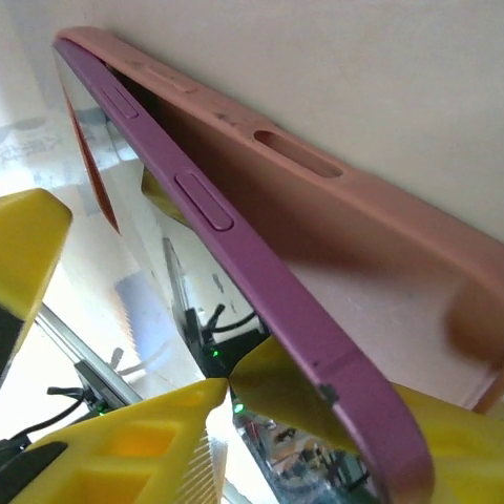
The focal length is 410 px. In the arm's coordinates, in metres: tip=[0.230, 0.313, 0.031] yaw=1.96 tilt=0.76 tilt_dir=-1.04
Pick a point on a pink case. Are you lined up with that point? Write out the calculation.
Pink case: at (436, 299)
Going straight down, the gripper lands at: (296, 399)
Offset right in the picture ≈ 0.020 m
Offset up in the picture ≈ 0.030 m
Picture right, in the arm's axes = (cos(yaw), sin(yaw)) = (cos(1.96), sin(1.96)) = (-0.379, 0.925)
Picture up, in the arm's axes = (-sin(yaw), cos(yaw)) = (-0.925, -0.379)
Move = offset right × picture right + offset up × picture up = 0.020 × (-0.379, 0.925) + 0.030 × (-0.925, -0.379) = (-0.035, 0.007) m
Goal = tip + move = (0.230, 0.313) + (-0.035, 0.007) = (0.195, 0.320) m
Distance to move = √((-0.035)² + 0.007²) = 0.036 m
Lined up (within 0.02 m)? 0.036 ≥ 0.02, so no
